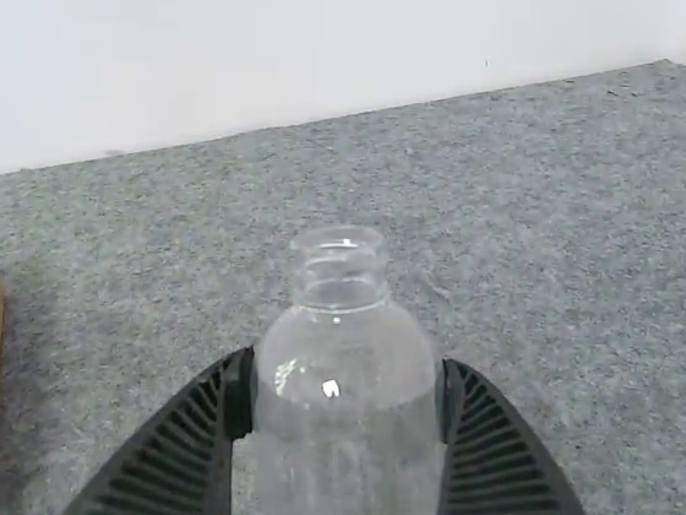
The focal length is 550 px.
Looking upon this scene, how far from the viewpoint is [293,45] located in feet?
1.411

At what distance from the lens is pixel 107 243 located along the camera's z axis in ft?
1.238

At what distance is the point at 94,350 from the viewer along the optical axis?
1.036 ft

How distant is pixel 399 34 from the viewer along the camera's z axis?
1.457 ft

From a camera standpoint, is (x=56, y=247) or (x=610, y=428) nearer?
(x=610, y=428)

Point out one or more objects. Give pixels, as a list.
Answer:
- open bottle (337, 331)

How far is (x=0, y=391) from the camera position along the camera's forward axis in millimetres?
298

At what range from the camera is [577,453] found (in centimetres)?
25.9

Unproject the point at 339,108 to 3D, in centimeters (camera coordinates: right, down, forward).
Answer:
(-0.3, -12.8, 47.4)

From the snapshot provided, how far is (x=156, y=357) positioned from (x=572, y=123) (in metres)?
0.364

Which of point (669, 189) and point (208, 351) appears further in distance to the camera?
point (669, 189)

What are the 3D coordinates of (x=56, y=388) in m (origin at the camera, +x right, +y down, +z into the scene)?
(-0.154, 0.070, 0.299)

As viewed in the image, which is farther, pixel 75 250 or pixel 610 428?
pixel 75 250

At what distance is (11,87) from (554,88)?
0.437 metres

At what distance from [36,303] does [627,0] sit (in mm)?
512

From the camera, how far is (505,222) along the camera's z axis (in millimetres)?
373

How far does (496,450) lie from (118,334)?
10.93 inches

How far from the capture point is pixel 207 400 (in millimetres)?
108
